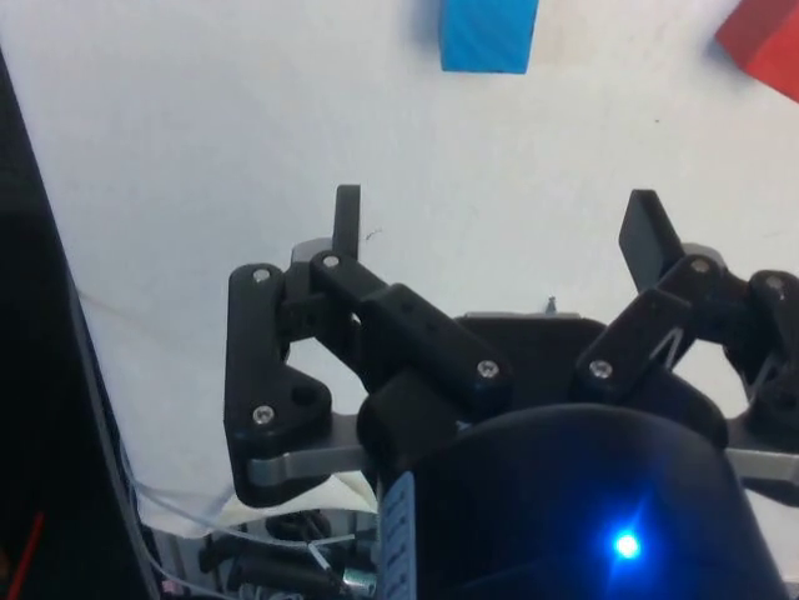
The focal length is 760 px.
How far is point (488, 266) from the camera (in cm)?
59.2
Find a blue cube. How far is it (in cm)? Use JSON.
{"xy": [483, 34], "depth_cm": 41.5}
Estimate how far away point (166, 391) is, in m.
0.69
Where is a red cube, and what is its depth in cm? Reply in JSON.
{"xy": [758, 34], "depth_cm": 43.1}
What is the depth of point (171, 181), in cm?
54.3
